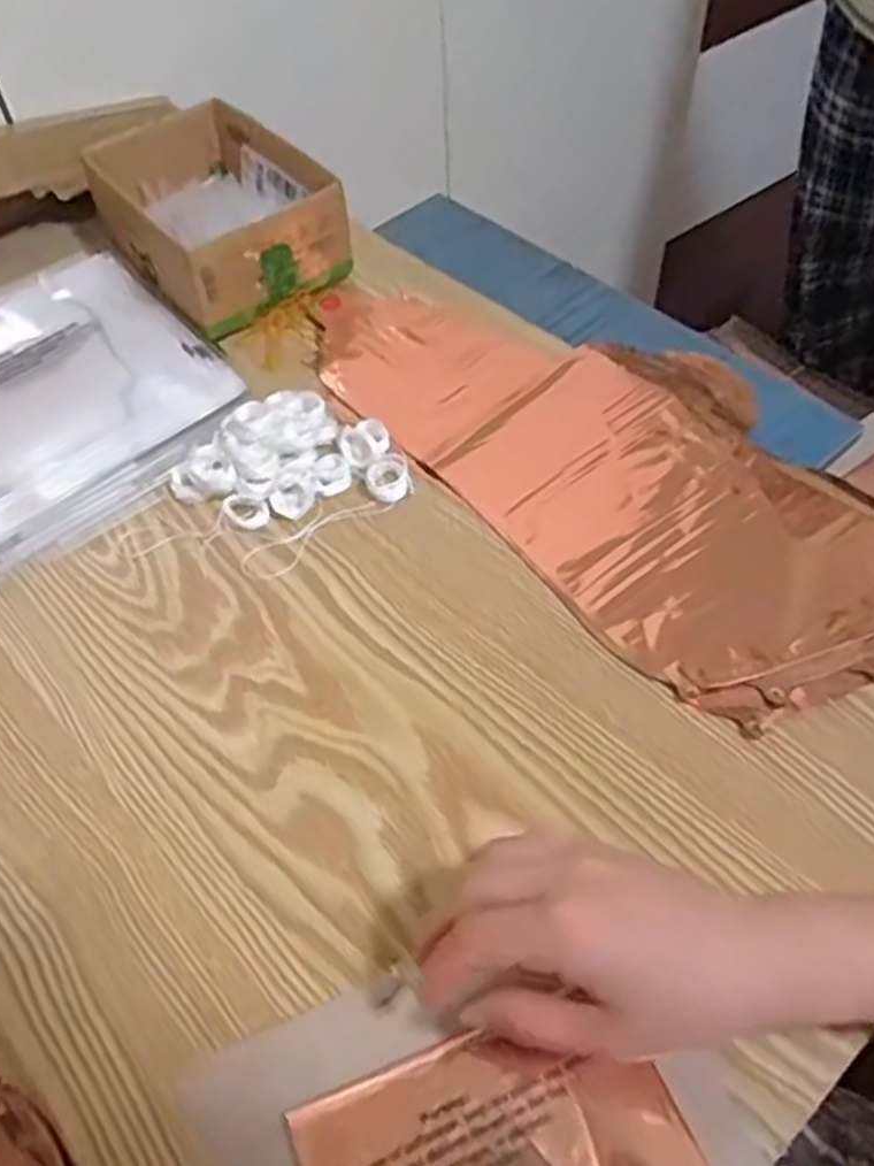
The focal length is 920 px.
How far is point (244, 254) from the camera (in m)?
0.645
